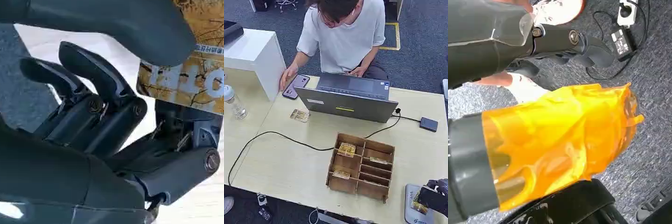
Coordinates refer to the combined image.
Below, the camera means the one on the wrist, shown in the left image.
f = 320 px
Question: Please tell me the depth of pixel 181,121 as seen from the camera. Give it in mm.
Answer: Depth: 136 millimetres.

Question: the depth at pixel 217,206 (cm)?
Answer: About 24.9 centimetres.

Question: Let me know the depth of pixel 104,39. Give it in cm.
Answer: The camera is 19.3 centimetres from pixel 104,39.

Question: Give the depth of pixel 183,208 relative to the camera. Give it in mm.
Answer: Depth: 266 millimetres.

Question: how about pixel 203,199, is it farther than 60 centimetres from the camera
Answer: no

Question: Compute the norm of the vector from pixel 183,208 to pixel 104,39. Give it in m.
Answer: It's about 0.157 metres.

